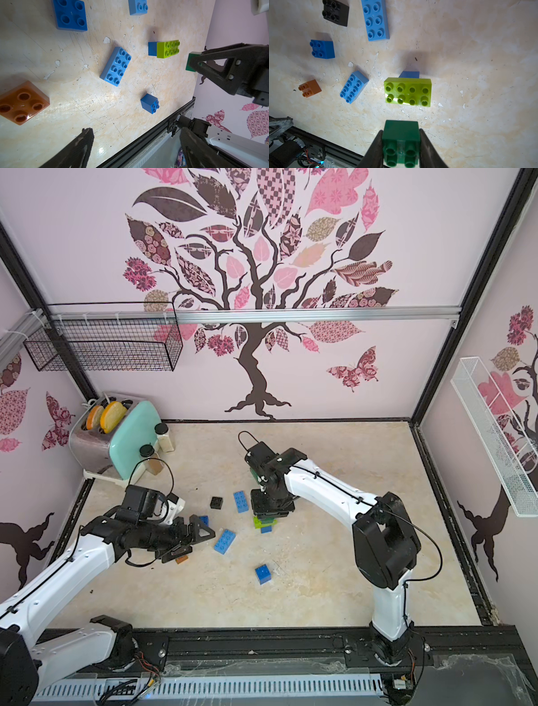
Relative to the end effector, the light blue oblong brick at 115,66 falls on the left.
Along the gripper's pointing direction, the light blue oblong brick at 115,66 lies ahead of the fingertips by 0.098 m.
